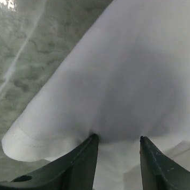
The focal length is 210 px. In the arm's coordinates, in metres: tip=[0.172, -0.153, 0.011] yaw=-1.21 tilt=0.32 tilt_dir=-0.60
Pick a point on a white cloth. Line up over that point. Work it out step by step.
White cloth: pixel (169, 65)
Where the gripper would land: (115, 132)
Error right in the image ≈ 0.034 m
Error up in the image ≈ 0.051 m
Image right, in the arm's axes = (cos(yaw), sin(yaw)) = (cos(-1.21), sin(-1.21)) = (0.353, -0.936)
Image up, in the arm's axes = (-sin(yaw), cos(yaw)) = (0.936, 0.353)
Move = error right × image right + error up × image up = 0.034 × (0.353, -0.936) + 0.051 × (0.936, 0.353) = (0.060, -0.014) m
New position = tip + move = (0.172, -0.153) + (0.060, -0.014) = (0.232, -0.167) m
Distance to move = √(0.060² + (-0.014)²) = 0.062 m
Lined up before the move (within 0.02 m)? 0.062 ≥ 0.02, so no
